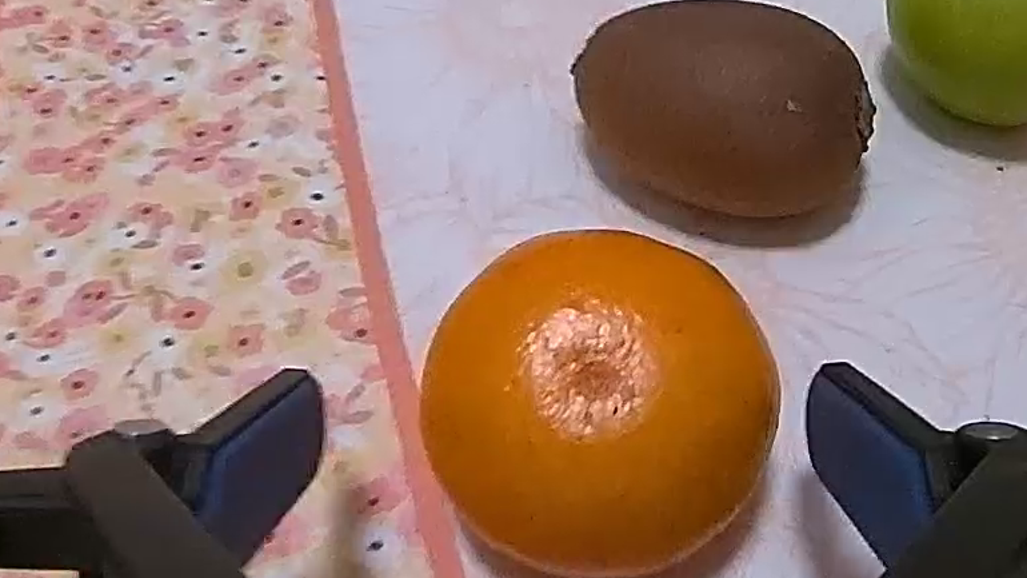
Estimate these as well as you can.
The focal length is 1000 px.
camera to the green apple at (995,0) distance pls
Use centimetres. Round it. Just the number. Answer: 20
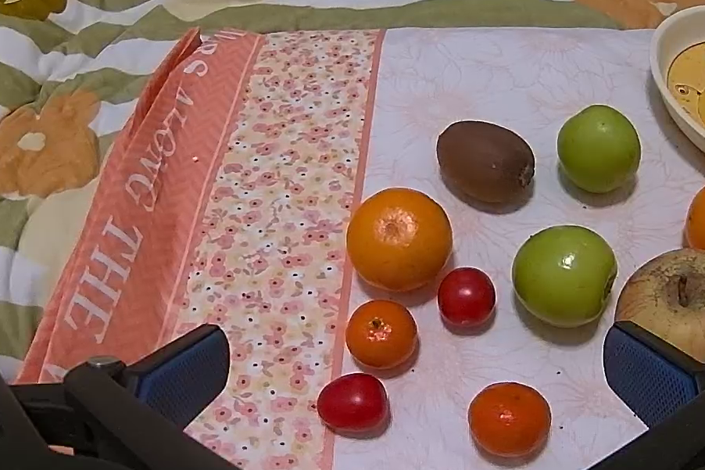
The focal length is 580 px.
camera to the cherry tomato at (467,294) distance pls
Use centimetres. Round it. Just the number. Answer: 30
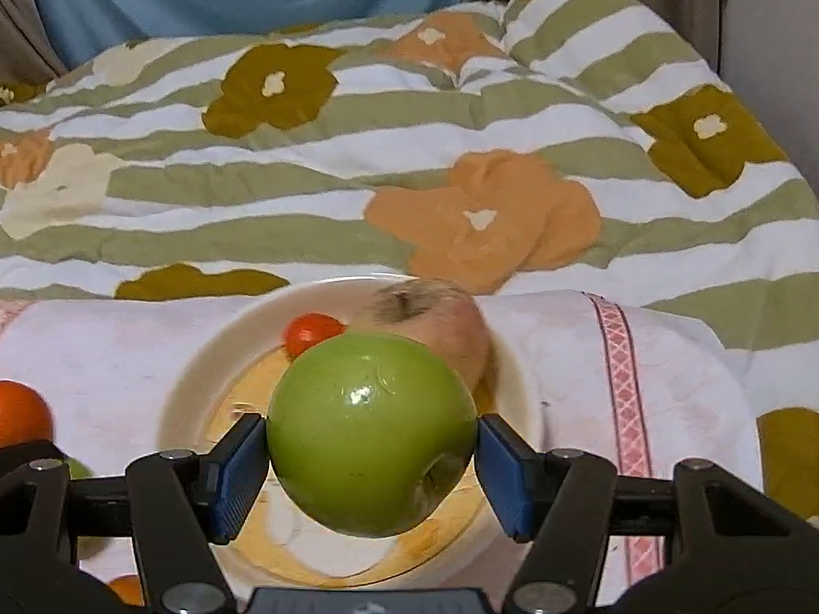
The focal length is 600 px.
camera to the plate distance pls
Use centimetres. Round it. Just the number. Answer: 27
